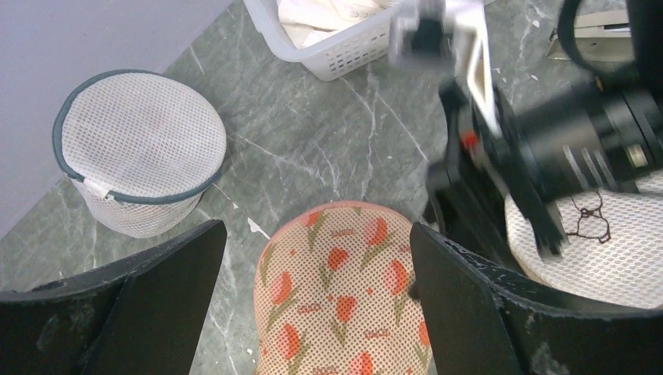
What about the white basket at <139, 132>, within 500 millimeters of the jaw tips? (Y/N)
Y.
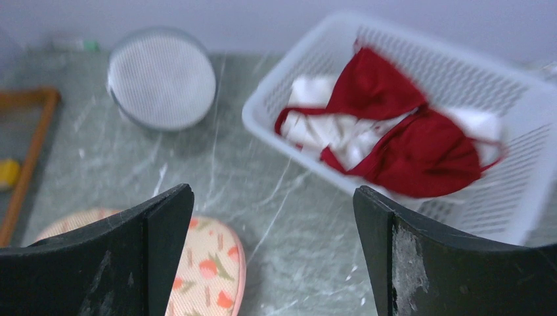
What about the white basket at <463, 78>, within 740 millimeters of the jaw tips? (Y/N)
Y.
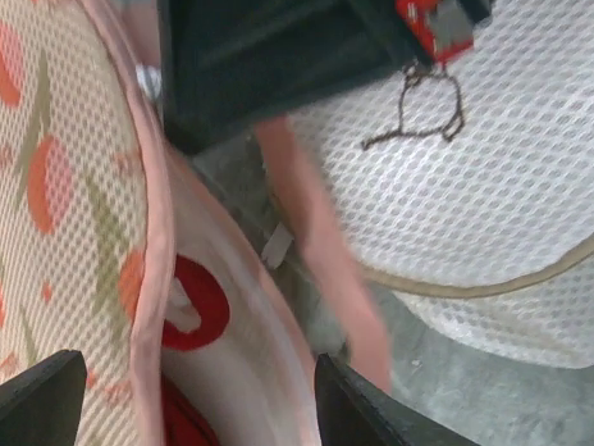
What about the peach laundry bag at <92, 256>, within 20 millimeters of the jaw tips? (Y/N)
N.
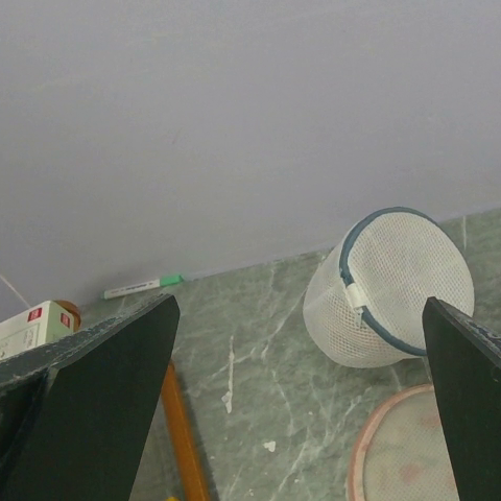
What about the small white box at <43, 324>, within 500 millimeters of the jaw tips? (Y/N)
Y.
